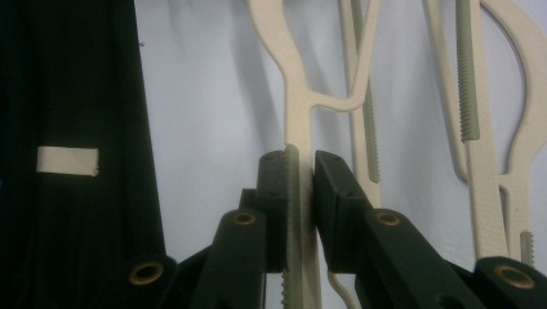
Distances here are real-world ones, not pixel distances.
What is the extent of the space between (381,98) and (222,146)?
0.098 meters

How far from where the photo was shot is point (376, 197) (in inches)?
5.86

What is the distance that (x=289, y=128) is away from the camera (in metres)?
0.113

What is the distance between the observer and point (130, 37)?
0.609 ft

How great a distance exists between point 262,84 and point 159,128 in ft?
0.220

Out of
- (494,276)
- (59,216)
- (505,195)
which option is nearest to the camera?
(494,276)

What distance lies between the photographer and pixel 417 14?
0.184m

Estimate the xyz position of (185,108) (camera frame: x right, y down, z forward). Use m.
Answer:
(-0.053, -0.028, 0.169)

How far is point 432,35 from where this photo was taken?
17.9 centimetres

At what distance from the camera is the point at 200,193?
0.504ft

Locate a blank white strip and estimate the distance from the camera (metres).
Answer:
(67, 160), 0.202 metres

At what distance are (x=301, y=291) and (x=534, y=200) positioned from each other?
0.146m

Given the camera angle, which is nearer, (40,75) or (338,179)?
(338,179)

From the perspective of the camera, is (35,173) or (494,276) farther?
(35,173)

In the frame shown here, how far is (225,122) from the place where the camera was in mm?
165

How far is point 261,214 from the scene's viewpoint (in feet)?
0.239

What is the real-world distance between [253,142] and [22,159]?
0.572 feet

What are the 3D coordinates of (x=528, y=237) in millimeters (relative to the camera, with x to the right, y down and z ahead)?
(128, 41, 140)
